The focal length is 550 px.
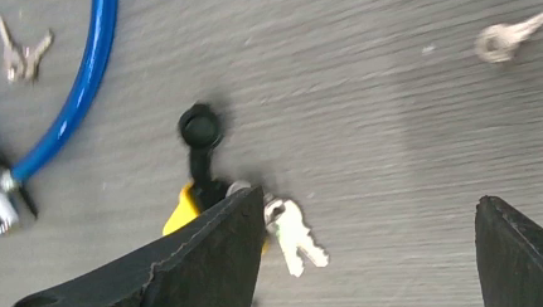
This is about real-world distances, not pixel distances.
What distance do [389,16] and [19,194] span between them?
0.923ft

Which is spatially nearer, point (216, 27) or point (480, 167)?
point (480, 167)

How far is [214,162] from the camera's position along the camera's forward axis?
0.991ft

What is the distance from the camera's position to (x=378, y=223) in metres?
0.25

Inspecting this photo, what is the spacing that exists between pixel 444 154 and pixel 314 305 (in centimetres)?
10.7

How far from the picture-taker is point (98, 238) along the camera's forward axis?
0.37m

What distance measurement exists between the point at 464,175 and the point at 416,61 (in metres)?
0.05

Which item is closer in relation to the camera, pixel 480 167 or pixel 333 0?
pixel 480 167

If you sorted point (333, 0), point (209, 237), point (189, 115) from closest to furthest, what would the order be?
1. point (209, 237)
2. point (333, 0)
3. point (189, 115)

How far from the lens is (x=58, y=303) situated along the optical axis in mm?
80

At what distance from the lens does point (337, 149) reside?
10.15 inches

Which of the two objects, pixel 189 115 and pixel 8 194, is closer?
pixel 189 115

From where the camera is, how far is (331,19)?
248 mm

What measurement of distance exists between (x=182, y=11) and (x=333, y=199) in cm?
12.7

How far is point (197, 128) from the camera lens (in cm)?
28.3

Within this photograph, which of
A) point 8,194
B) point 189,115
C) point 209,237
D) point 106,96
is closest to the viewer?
point 209,237

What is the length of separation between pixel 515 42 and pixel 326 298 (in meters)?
0.15

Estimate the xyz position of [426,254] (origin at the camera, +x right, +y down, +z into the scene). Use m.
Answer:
(0.070, 0.046, 0.240)

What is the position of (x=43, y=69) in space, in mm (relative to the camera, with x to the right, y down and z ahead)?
(-139, -52, 368)

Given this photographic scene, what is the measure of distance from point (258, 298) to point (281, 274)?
0.074ft

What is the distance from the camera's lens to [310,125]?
0.867 ft

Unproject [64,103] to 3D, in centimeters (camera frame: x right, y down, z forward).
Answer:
(-11.9, -3.0, 34.8)

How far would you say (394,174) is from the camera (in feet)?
0.80
